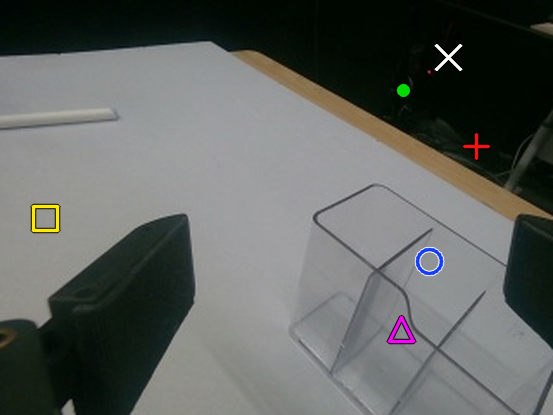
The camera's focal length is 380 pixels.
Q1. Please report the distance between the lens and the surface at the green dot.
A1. Close to 206.1 centimetres.

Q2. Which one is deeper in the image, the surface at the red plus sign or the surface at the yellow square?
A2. I'd go with the surface at the red plus sign.

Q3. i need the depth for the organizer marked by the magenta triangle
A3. 17.0 centimetres or so.

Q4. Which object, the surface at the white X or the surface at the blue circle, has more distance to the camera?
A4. The surface at the white X, it's more distant.

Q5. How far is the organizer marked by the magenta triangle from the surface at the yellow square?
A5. Around 28.1 centimetres, point to point.

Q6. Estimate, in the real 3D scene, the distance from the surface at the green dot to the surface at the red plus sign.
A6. Around 50.9 centimetres.

